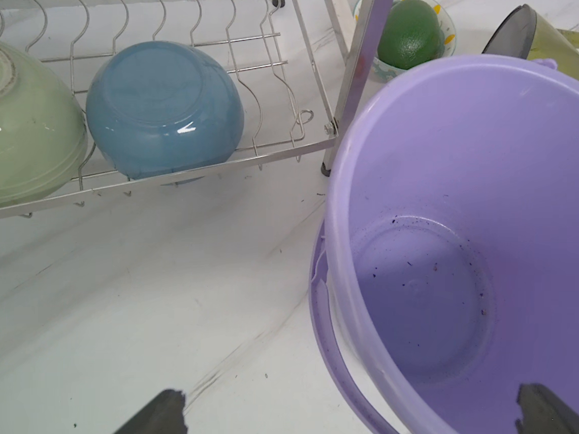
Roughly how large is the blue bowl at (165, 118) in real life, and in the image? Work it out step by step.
Physical size ≈ 9.3 cm
Edge pixels: (150, 41), (175, 171)
Size in the image = √((175 - 150)² + (171 - 41)²) = 132 px
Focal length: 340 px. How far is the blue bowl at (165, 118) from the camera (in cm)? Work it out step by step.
Depth = focal length · physical size / size in the image = 340 · 9.3 / 132 = 24.0 cm
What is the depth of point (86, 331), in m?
0.265
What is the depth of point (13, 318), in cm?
26.0
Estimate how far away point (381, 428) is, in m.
0.157
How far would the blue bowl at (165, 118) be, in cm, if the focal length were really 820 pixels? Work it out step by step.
Depth = focal length · physical size / size in the image = 820 · 9.3 / 132 = 57.8 cm
